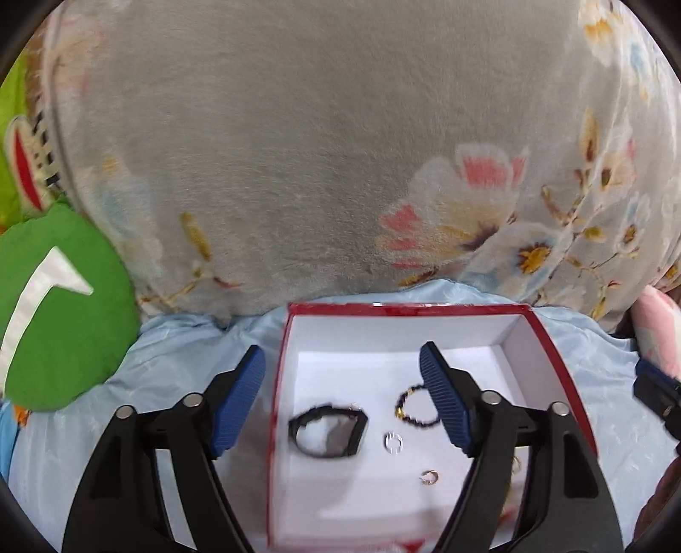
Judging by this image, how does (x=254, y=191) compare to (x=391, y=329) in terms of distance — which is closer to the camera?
(x=254, y=191)

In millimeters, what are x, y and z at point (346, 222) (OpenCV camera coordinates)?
(7, -59, 284)

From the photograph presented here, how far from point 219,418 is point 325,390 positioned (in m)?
0.242

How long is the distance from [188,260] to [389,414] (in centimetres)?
31.1

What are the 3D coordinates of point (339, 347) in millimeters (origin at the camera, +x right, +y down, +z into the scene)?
(-1, 91, 327)

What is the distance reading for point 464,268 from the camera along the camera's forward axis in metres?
0.341

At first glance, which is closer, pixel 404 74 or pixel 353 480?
pixel 404 74

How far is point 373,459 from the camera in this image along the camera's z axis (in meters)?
0.223

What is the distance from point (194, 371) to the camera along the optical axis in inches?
10.70

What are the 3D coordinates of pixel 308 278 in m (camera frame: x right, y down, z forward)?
(-0.042, 0.003, 0.339)

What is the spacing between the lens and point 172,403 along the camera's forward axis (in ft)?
0.781

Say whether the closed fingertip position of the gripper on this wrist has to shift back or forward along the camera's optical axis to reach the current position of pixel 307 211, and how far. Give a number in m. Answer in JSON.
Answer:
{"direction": "forward", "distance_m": 0.141}

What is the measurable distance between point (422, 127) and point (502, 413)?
0.773 feet

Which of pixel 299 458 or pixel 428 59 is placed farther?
pixel 299 458

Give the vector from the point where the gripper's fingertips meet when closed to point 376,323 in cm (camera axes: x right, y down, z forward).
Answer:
(4.3, 2.1, 17.2)

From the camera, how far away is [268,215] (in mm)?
269

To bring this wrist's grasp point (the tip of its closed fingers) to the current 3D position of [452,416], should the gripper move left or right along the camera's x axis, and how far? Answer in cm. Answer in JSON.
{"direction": "right", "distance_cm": 4.0}

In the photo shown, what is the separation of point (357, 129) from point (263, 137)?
87 millimetres

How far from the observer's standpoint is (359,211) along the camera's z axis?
27.4cm

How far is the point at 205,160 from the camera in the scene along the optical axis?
0.219 m

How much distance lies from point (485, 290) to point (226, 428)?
40.7 cm

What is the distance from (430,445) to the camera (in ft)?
0.769

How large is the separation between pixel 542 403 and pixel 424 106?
0.373 m

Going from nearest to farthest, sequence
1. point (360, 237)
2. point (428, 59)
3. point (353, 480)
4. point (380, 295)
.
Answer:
point (428, 59)
point (353, 480)
point (360, 237)
point (380, 295)

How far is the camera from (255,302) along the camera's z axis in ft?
1.160

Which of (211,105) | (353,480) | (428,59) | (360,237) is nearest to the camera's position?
(428,59)

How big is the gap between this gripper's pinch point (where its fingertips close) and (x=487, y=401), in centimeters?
7.9
